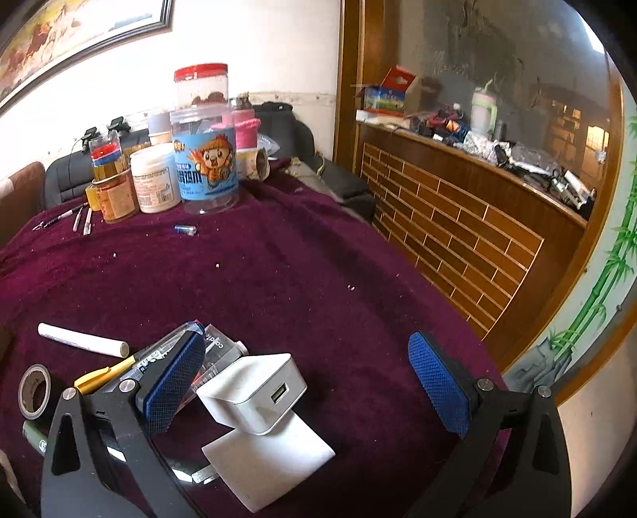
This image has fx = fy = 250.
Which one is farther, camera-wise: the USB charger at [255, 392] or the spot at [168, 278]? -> The spot at [168, 278]
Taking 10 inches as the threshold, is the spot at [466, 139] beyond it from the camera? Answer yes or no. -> Yes
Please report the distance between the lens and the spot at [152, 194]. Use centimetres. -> 33.3 centimetres
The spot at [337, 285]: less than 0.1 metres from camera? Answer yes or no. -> No
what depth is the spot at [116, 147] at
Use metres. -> 0.283 metres
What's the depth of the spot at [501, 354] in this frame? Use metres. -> 0.583 metres
